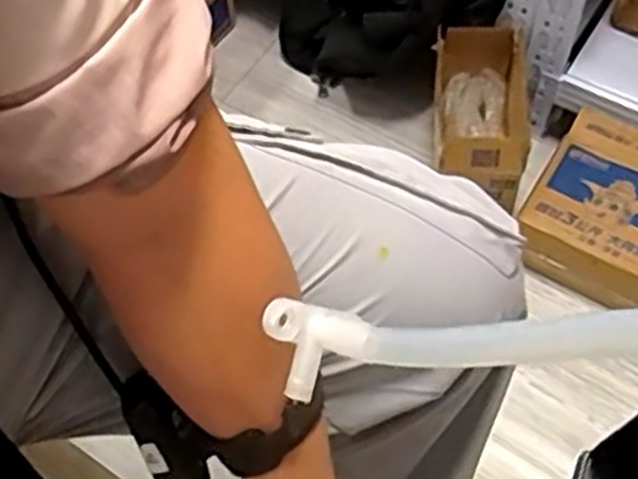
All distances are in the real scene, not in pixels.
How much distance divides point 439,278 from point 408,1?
666mm

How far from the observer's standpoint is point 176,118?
0.312m

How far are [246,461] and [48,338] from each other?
127 mm

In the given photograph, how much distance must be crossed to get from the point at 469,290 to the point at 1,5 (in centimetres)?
30.7

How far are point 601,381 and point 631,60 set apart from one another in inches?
16.24

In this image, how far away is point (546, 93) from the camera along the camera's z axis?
3.631ft

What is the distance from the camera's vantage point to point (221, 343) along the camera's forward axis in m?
0.399

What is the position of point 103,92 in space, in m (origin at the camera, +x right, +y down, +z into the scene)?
(-0.077, -0.052, 0.293)

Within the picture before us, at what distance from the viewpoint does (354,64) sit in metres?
1.143

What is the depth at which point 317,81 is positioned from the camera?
125.5cm

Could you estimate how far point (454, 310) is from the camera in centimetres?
48.2

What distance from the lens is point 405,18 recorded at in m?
1.068

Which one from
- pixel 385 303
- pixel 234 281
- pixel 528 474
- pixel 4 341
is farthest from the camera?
pixel 528 474

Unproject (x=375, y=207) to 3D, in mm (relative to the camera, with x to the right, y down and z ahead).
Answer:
(32, -19, 482)

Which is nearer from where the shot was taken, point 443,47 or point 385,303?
point 385,303

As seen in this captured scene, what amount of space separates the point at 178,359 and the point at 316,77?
0.905 metres

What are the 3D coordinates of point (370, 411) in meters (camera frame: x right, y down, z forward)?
(0.031, 0.103, 0.507)

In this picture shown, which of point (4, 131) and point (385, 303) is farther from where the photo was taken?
point (385, 303)

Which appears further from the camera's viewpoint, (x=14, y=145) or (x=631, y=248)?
(x=631, y=248)

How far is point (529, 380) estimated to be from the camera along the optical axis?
3.319 feet

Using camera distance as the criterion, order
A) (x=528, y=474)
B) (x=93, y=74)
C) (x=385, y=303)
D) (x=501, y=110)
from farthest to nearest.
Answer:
(x=501, y=110)
(x=528, y=474)
(x=385, y=303)
(x=93, y=74)

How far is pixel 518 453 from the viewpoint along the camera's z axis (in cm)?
97.5

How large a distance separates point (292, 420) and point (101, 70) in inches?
8.85
